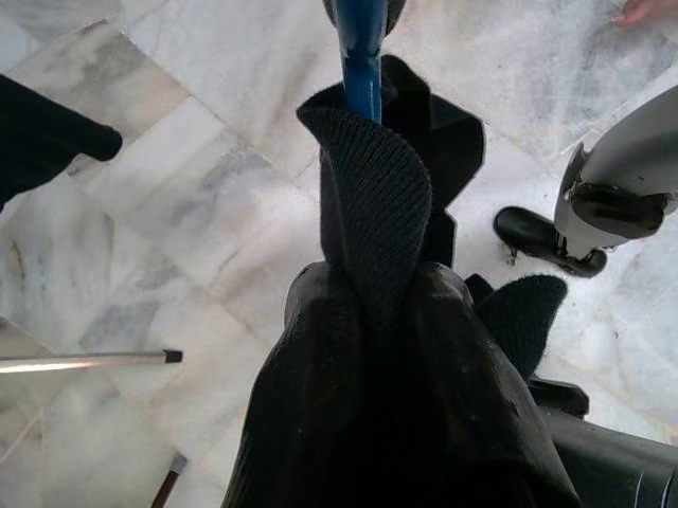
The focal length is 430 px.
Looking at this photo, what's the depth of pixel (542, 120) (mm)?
753

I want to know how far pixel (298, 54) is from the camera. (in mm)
854

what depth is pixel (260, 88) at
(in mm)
857

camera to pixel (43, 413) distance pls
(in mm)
865

